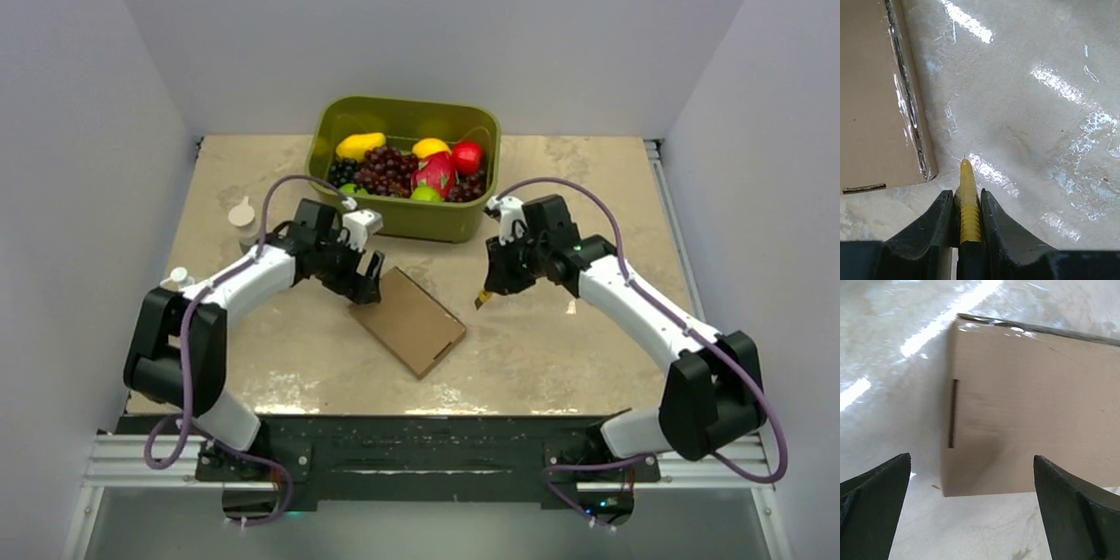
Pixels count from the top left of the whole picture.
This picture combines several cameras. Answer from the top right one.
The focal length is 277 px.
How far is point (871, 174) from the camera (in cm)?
25.6
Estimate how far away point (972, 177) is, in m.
0.160
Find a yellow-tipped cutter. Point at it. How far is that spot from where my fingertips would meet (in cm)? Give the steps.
Where the fingertips would meet: at (967, 196), depth: about 14.9 cm
Yellow-tipped cutter: at (969, 201), depth: about 12.9 cm
Forward = object depth - fingertip depth = 12.9 - 14.9 = -2.0 cm
Right of the fingertips: about 0.1 cm
Down from the fingertips: about 0.0 cm
Straight-line distance = sqrt(forward^2 + right^2 + down^2) = sqrt((-2.0)^2 + 0.1^2 + 0.0^2) = 2.0 cm
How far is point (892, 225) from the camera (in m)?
0.302
